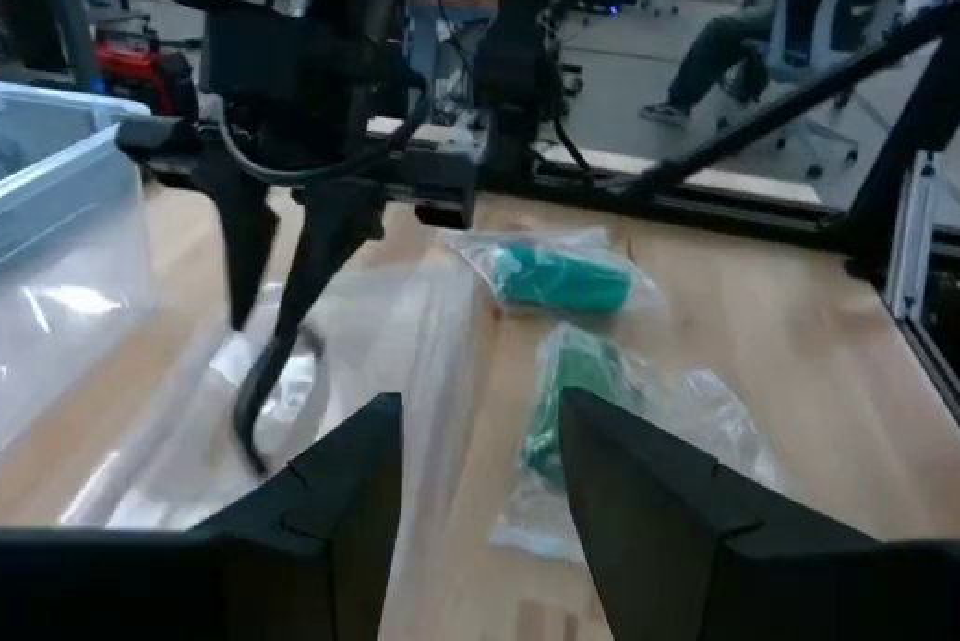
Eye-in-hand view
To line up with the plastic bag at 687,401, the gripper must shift right.
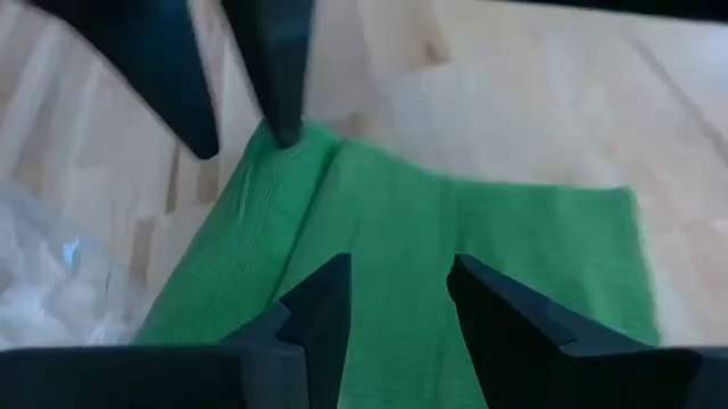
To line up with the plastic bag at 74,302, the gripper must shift left.
